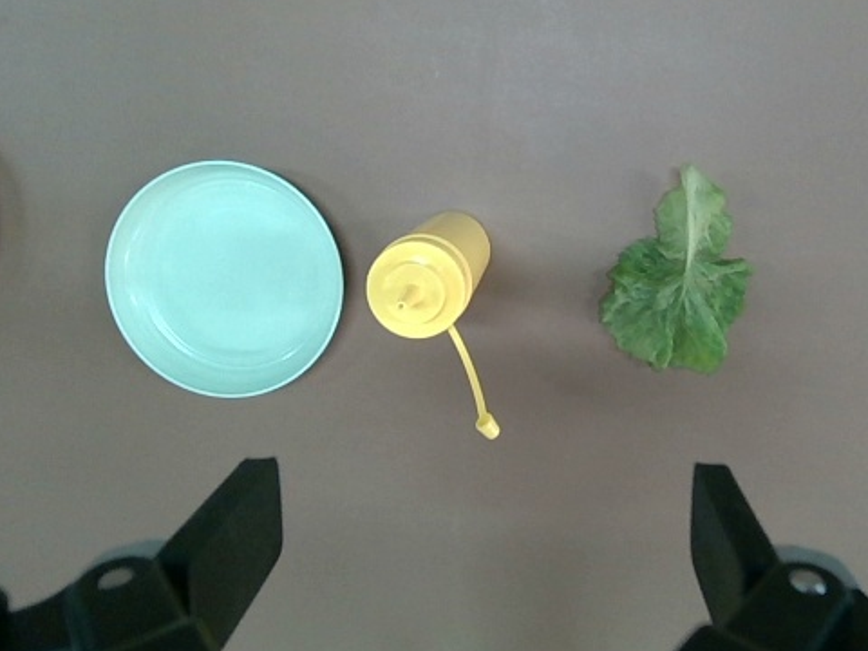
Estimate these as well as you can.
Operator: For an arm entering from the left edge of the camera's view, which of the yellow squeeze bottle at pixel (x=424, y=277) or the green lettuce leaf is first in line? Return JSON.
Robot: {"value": "the yellow squeeze bottle"}
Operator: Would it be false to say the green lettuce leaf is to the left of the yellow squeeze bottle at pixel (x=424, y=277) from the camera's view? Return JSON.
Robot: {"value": "yes"}
